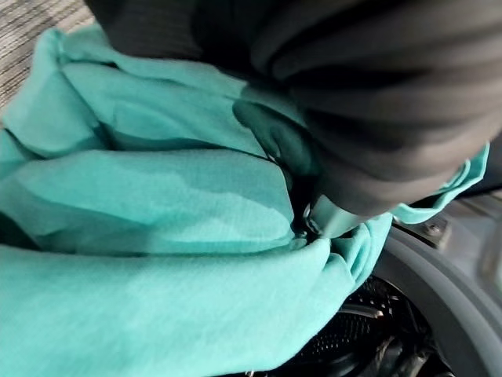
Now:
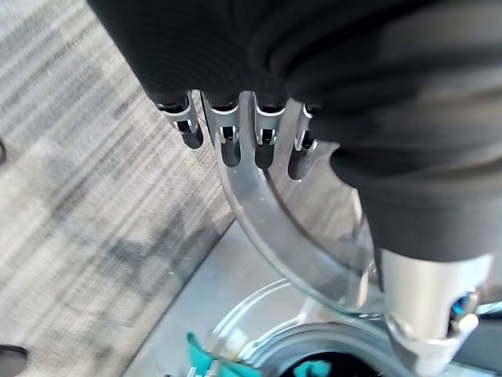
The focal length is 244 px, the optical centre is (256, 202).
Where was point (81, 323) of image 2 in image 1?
out of view
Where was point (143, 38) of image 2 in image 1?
on the gripper
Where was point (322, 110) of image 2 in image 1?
on the gripper
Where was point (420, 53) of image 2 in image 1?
on the gripper
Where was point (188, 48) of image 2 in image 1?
on the gripper
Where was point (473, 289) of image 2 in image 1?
on the gripper
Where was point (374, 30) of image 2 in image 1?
on the gripper
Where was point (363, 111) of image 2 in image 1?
on the gripper
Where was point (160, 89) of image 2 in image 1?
on the gripper
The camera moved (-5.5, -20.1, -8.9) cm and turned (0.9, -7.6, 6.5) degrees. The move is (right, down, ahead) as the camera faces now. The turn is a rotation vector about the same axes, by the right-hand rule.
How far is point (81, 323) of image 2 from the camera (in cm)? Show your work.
Match in image 1: out of view, so can't triangulate
Estimated depth ≈ 45.5 cm
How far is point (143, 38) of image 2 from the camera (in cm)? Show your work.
Match in image 1: it moves with the camera, so can't triangulate
Estimated depth ≈ 6.6 cm
